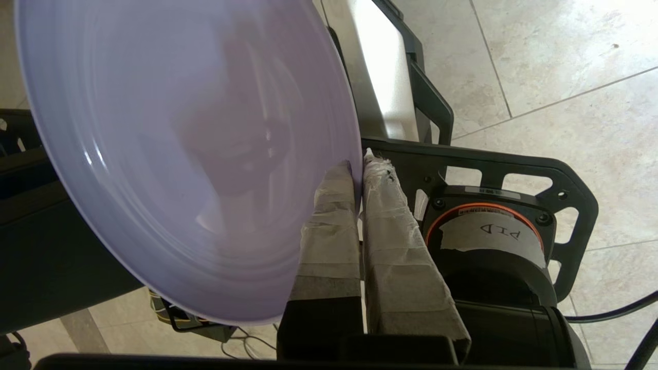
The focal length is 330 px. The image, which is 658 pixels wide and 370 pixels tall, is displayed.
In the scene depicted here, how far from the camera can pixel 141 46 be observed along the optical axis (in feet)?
0.605

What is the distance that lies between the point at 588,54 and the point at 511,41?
124mm

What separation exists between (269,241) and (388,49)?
341 millimetres

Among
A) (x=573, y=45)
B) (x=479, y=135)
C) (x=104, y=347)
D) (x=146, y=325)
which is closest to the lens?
(x=573, y=45)

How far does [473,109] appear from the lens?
66.2 centimetres

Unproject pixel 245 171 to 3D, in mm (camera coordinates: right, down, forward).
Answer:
(-53, -9, 205)

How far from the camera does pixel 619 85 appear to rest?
56.1cm

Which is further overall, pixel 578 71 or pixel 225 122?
pixel 578 71

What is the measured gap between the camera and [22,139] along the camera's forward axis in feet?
1.543

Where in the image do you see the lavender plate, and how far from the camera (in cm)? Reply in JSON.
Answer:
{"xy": [190, 154], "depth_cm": 21.3}

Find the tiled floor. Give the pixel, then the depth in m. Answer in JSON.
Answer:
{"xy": [566, 76], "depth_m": 0.583}

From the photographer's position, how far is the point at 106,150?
0.203 m

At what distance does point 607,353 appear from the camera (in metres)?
0.793

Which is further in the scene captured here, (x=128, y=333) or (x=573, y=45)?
(x=128, y=333)

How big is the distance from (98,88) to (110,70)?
0.043ft

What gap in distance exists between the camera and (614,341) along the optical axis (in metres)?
0.776

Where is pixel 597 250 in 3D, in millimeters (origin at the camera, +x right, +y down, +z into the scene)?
(566, 136, 699)

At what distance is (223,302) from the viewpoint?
197 mm

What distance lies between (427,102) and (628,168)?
0.444 m
